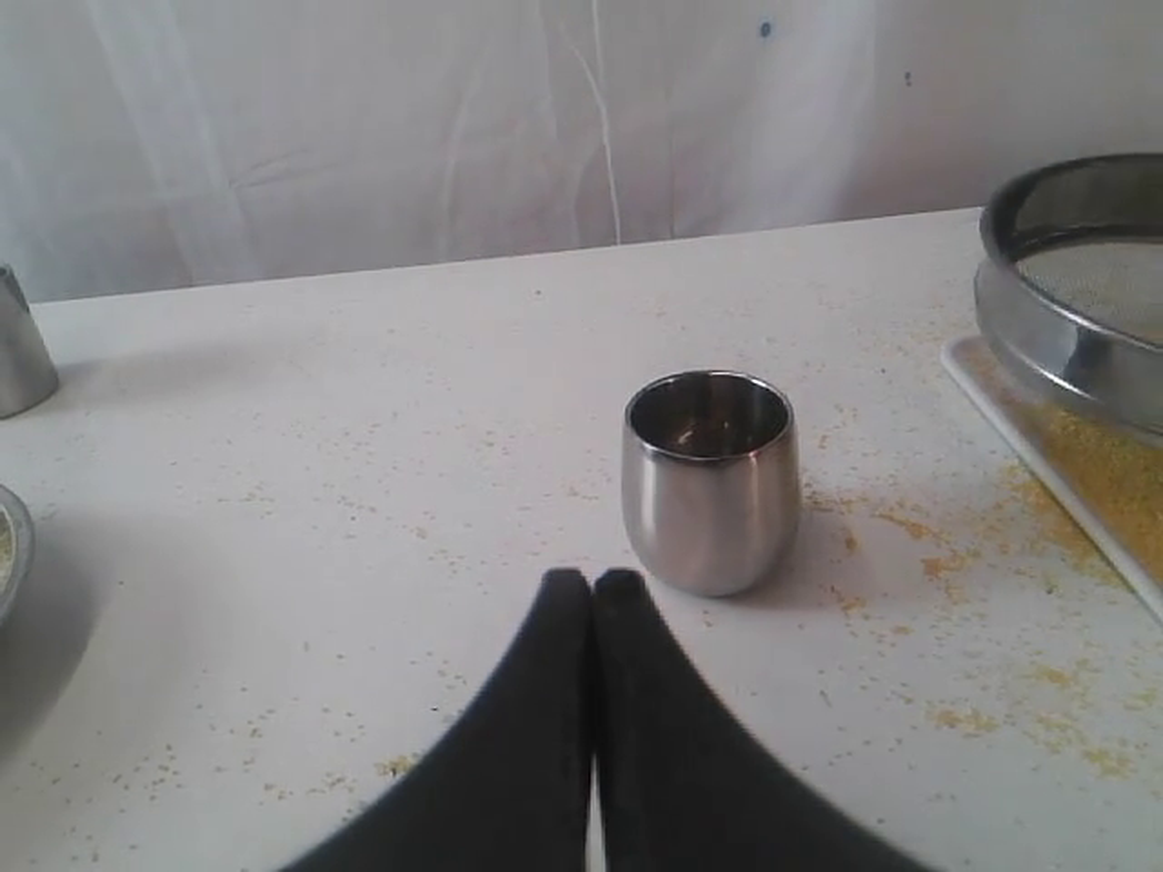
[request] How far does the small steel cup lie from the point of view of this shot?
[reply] 13.1 in
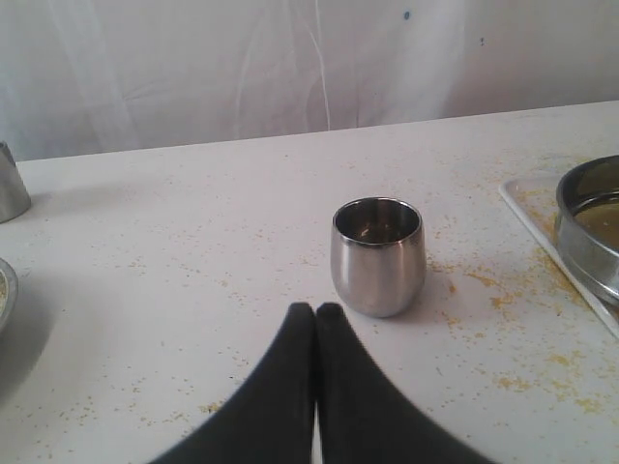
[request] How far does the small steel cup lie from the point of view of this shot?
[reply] 13.1 in
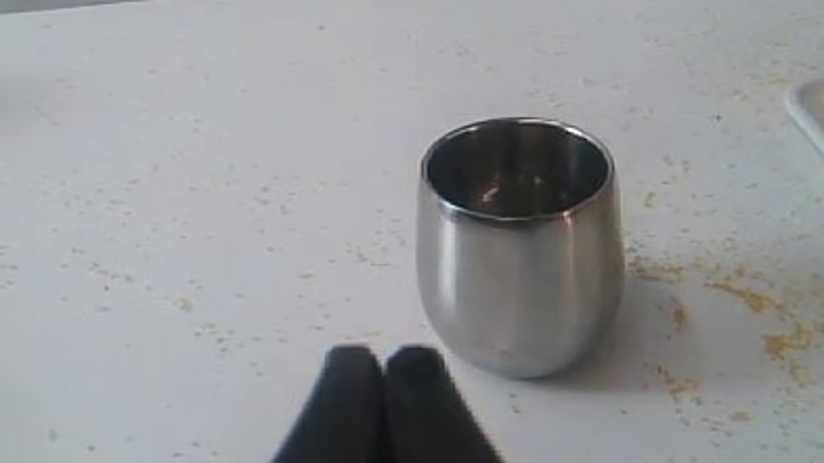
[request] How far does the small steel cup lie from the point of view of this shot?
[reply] 13.1 in
